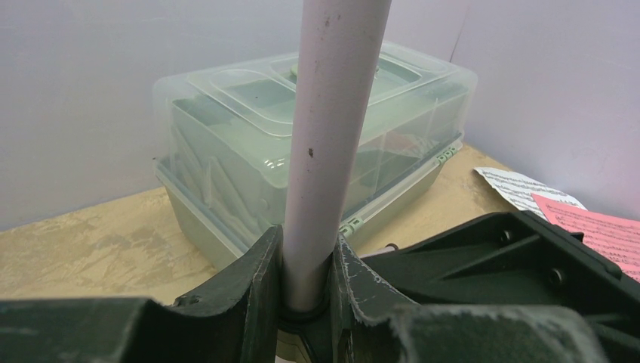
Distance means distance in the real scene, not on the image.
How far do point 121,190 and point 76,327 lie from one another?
51.1 centimetres

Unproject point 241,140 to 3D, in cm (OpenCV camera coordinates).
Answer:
(-6.6, -3.4, 26.1)

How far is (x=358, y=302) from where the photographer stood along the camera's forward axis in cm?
7.2

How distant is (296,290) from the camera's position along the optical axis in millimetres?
120

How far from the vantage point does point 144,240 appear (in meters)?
0.418

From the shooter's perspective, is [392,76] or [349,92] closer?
[349,92]

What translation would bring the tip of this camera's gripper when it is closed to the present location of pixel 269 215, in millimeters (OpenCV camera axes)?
(-37, 3, 118)

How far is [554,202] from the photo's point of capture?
1.993ft

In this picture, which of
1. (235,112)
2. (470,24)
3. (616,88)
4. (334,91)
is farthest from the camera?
(470,24)

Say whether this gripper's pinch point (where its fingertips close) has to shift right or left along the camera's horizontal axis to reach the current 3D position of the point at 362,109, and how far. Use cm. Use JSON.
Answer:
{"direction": "right", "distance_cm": 1.7}

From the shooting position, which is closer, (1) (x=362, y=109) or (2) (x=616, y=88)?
(1) (x=362, y=109)

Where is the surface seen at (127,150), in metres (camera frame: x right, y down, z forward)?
(-0.270, -0.044, 0.444)

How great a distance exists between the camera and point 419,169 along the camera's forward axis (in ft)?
1.417

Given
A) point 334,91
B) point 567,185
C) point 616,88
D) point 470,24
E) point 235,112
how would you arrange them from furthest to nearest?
point 470,24 → point 567,185 → point 616,88 → point 235,112 → point 334,91

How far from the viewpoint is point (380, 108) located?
34.4 centimetres

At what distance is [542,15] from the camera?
61.7 centimetres

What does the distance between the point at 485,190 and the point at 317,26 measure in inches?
24.52

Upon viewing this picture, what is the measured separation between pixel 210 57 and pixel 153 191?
0.216m

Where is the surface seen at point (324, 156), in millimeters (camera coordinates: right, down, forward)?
(0, -7, 89)

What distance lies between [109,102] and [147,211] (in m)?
0.152

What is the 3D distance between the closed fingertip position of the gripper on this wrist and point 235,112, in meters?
0.171

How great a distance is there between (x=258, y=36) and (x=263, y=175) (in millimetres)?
317

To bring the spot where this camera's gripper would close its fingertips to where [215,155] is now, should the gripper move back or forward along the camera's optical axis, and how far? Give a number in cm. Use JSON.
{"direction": "forward", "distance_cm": 13.2}

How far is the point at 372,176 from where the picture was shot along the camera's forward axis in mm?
352

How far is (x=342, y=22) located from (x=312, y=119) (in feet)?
0.078

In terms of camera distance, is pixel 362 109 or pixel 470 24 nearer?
pixel 362 109

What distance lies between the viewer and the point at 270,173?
0.243 metres
